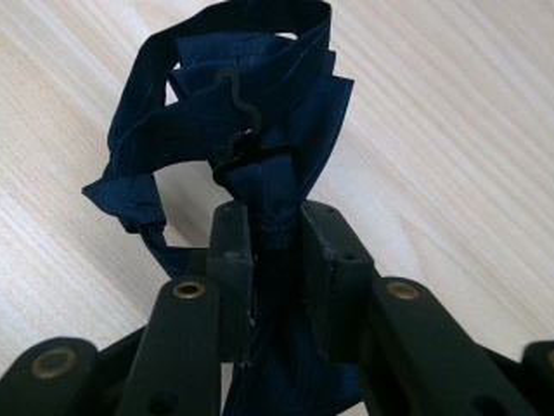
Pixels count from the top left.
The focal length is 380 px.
[request] How do pixel (490,195) and the dark blue strap at pixel (238,113) compare, which is closer to the camera? Answer in JSON.
[reply] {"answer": "dark blue strap at pixel (238,113)"}
[request] In this image, which is closer: pixel (544,42) or pixel (371,359)? Answer in JSON.
[reply] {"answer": "pixel (371,359)"}
[request] The dark blue strap at pixel (238,113) and pixel (78,203): distance? (Unit: mm) Answer in JSON.
[reply] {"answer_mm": 90}
[request] How much distance separates the camera from pixel (241,96)? (Unit: mm) Answer in JSON.
[reply] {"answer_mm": 94}
[request] Pixel (490,195) is how far from pixel (324,345)? (Unit: mm) Answer in JSON.
[reply] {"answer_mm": 158}
[request] Measure how far pixel (371,359) and pixel (544,42) are from each other. (Unit: mm) Answer in JSON.
[reply] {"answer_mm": 232}
